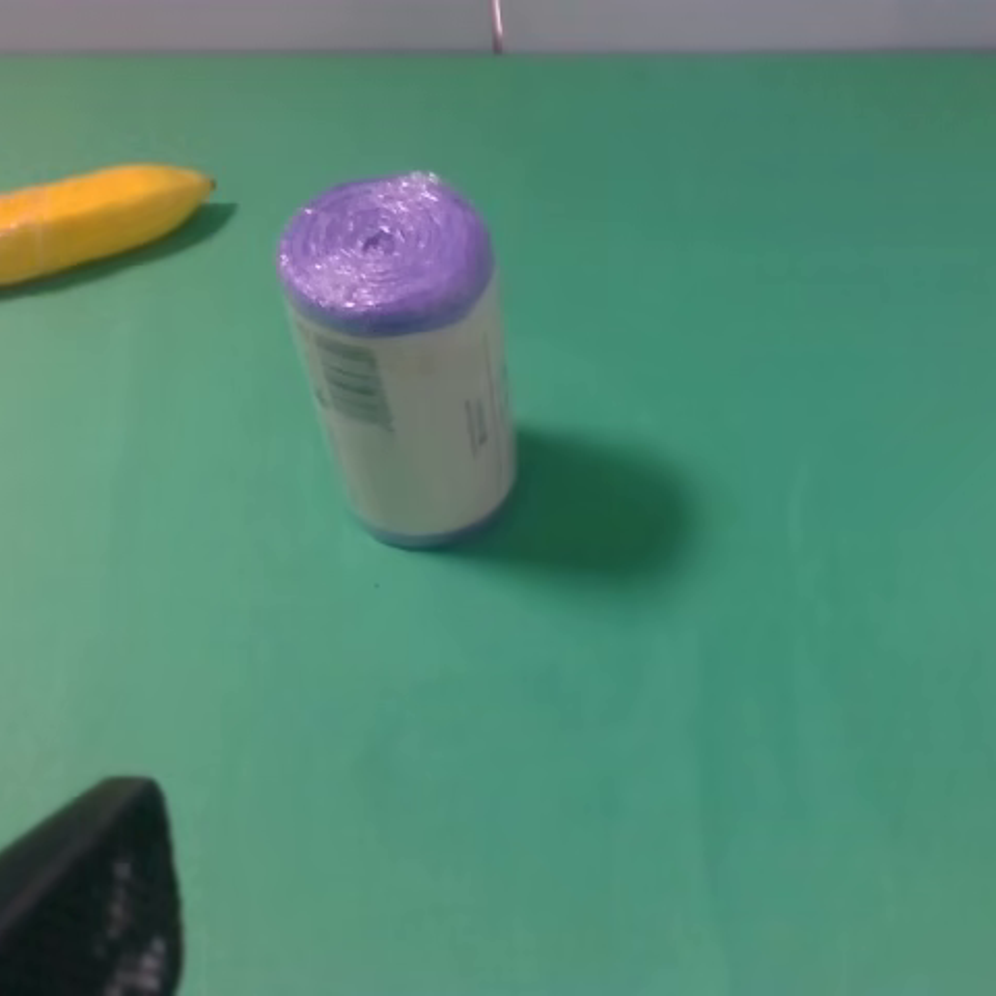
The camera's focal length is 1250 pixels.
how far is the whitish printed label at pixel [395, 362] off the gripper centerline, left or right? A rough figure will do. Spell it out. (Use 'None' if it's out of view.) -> Left: seven centimetres.
